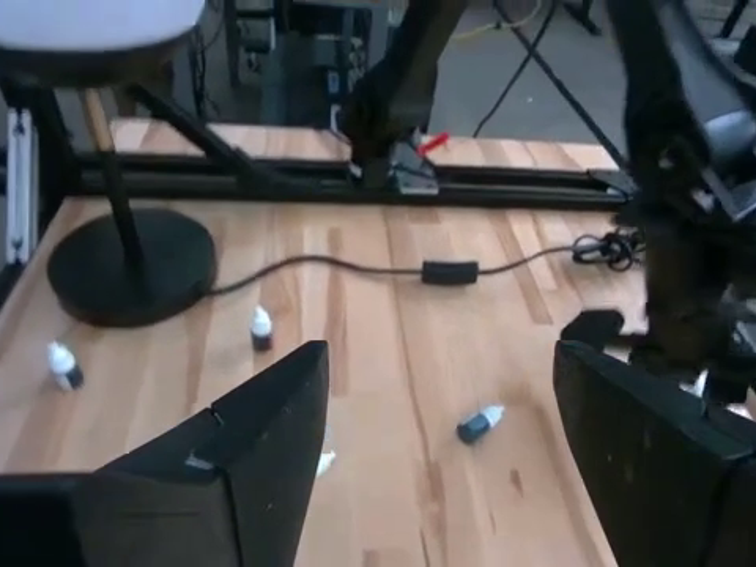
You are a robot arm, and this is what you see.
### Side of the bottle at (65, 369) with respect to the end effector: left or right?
left

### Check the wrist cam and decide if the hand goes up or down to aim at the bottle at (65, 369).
down

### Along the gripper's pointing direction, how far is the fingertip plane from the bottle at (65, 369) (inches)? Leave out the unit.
10.1

